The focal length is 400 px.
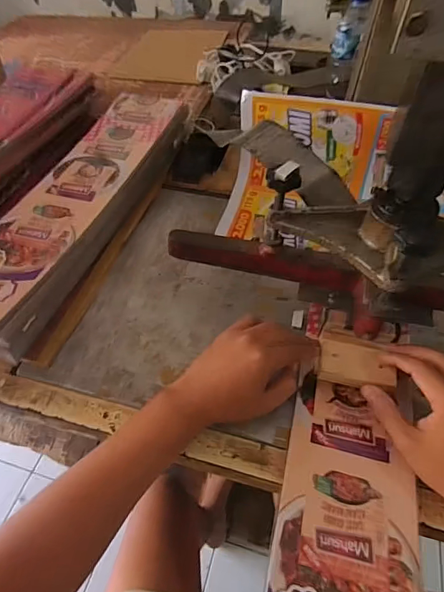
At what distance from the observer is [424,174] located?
36.5 cm

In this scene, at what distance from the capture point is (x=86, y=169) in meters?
0.635

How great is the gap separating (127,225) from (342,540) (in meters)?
0.492

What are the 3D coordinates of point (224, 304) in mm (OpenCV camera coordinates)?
(2, 12, 541)

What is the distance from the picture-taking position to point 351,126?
0.627 metres

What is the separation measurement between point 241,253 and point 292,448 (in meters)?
0.229

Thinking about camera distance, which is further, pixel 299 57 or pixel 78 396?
pixel 299 57

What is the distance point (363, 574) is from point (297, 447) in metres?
0.117

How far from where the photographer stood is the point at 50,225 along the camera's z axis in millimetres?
542

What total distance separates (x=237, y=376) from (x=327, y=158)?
1.450ft

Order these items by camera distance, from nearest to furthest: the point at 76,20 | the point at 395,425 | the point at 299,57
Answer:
1. the point at 395,425
2. the point at 299,57
3. the point at 76,20

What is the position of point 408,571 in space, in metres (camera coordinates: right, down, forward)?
(0.159, 0.236, 0.349)

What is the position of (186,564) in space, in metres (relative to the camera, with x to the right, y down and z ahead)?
(-0.058, 0.422, 0.620)

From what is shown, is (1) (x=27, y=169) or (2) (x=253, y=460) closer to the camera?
(2) (x=253, y=460)

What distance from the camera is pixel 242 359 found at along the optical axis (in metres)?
0.397

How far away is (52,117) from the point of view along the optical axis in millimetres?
678

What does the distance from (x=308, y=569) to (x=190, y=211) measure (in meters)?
0.513

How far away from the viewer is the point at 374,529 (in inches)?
14.56

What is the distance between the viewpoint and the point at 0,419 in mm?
1339

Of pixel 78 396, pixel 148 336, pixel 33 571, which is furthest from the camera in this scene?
pixel 148 336

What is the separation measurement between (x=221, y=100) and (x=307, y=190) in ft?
1.367

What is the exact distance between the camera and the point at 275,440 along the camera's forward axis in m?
0.427
